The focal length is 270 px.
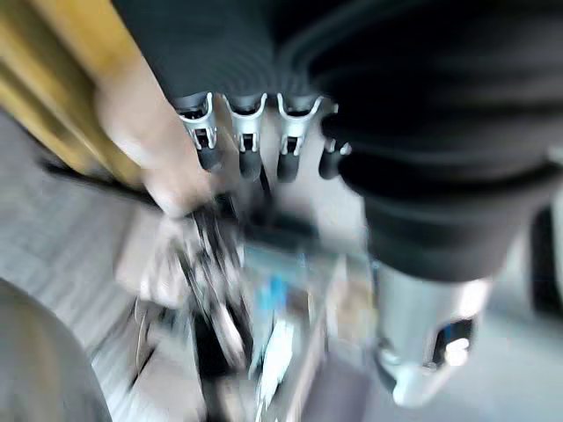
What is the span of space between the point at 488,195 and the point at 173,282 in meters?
0.871

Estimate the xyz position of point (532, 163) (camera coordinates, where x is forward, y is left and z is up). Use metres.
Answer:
(0.091, -0.082, 0.022)

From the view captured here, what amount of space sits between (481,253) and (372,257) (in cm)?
5.2

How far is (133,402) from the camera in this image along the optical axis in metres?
1.029

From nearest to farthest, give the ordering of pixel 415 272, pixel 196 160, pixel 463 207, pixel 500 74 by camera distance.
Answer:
pixel 500 74, pixel 463 207, pixel 415 272, pixel 196 160

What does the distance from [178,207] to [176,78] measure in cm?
32.2

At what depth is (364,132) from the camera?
0.102 m

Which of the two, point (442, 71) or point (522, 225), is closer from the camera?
point (442, 71)

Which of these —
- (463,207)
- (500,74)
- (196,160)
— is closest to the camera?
(500,74)

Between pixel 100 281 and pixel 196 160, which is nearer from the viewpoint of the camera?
pixel 196 160

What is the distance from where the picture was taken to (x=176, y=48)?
0.323ft

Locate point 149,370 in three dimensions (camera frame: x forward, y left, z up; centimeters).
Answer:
(106.0, 53.2, -55.5)

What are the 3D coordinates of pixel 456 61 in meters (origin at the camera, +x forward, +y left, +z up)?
(0.073, -0.046, 0.045)

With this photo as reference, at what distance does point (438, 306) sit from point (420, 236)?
0.052 metres

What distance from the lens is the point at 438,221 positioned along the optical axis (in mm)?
109

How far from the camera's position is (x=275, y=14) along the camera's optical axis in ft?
0.277

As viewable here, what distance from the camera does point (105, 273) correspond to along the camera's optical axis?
0.815 m

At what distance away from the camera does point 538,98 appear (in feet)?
0.249

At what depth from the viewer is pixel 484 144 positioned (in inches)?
3.22

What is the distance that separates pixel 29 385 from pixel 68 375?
3.6 centimetres

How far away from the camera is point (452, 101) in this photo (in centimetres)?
8.0

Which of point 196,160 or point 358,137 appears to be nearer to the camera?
point 358,137

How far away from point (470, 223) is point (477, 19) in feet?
0.223
